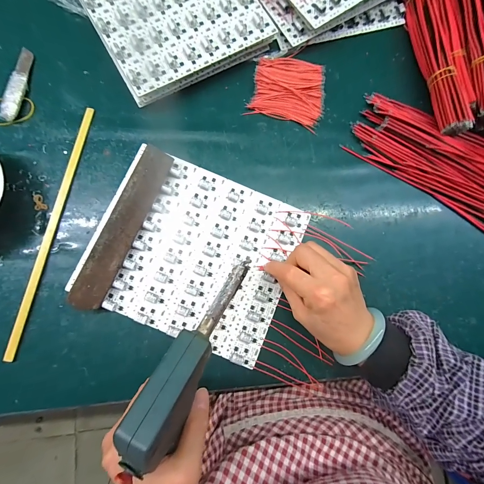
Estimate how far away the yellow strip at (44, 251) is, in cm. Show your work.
Endpoints: (92, 108), (7, 363)
Physical size ≈ 32.5 cm
Size in the image = √((92 - 7)² + (363 - 108)²) = 269 px
Focal length ≈ 250 px
Depth = focal length · physical size / size in the image = 250 · 32.5 / 269 = 30.2 cm
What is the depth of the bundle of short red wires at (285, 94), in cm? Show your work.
Endpoints: (254, 80), (323, 99)
Physical size ≈ 10.0 cm
Size in the image = √((323 - 254)² + (99 - 80)²) = 72 px
Depth = focal length · physical size / size in the image = 250 · 10.0 / 72 = 34.7 cm
